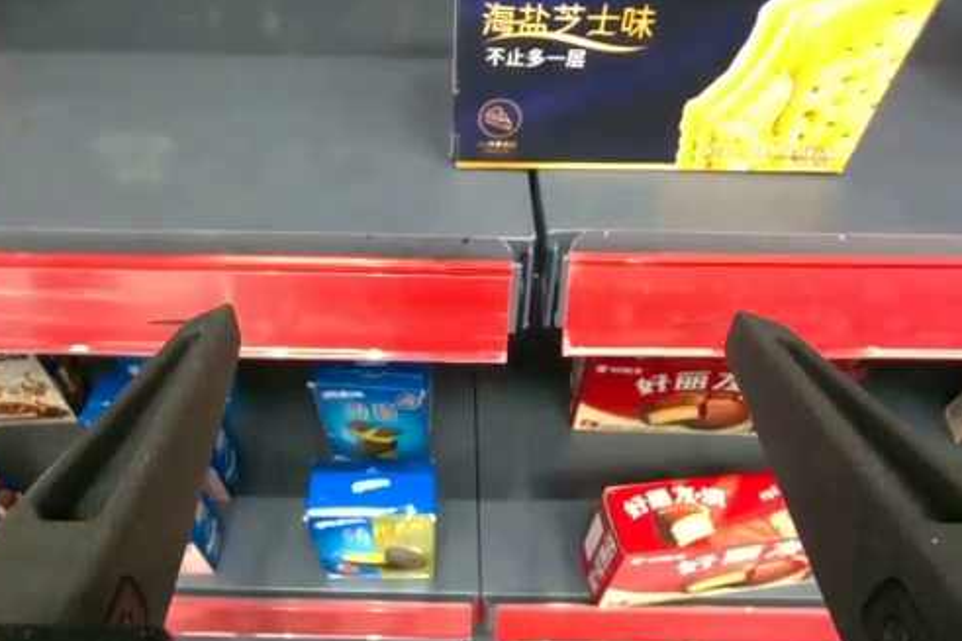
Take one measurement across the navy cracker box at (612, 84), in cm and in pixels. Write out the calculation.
True size: about 15.4 cm
Edge pixels: (455, 84), (888, 84)
Size in the image = 888 - 455 = 433 px
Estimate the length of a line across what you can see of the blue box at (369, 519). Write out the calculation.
True size: about 9.8 cm
Edge pixels: (306, 519), (435, 519)
Size in the image = 435 - 306 = 129 px
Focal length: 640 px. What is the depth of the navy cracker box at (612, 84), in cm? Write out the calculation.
Depth = focal length * true size / size in the image = 640 * 15.4 / 433 = 22.8 cm
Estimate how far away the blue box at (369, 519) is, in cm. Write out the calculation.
Depth = focal length * true size / size in the image = 640 * 9.8 / 129 = 48.6 cm
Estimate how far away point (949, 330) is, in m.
0.241
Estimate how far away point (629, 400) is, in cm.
62.9
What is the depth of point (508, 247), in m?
0.233
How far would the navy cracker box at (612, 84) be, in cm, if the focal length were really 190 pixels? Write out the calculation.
Depth = focal length * true size / size in the image = 190 * 15.4 / 433 = 6.8 cm
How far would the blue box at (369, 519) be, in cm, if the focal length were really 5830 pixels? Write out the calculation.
Depth = focal length * true size / size in the image = 5830 * 9.8 / 129 = 442.9 cm
